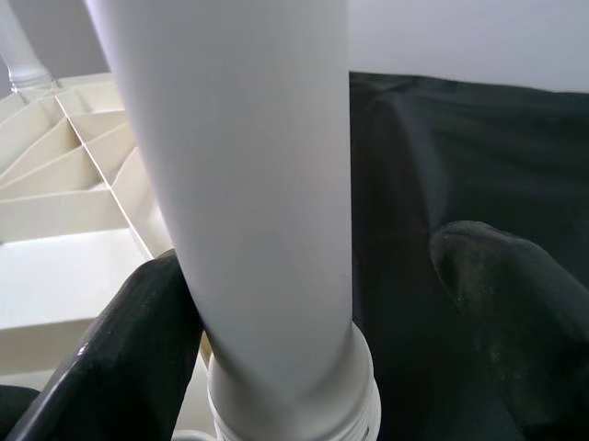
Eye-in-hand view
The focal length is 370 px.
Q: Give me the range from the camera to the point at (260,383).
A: 3.1 in
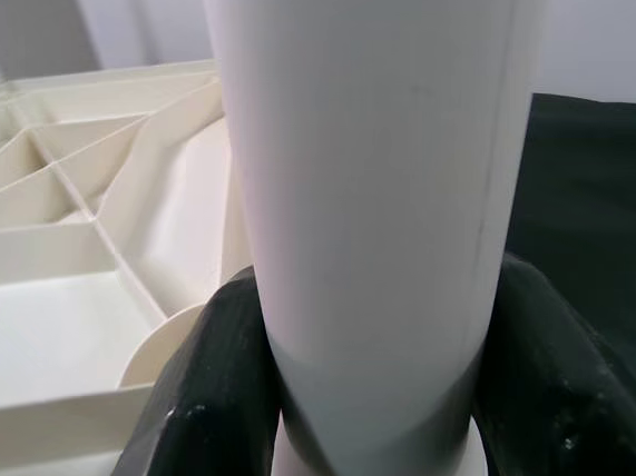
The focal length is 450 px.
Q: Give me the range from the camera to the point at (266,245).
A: 2.3 in
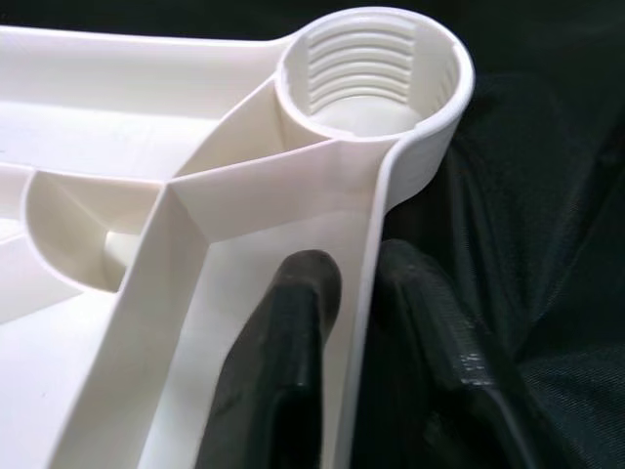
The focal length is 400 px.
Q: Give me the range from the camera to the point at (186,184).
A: 4.8 in
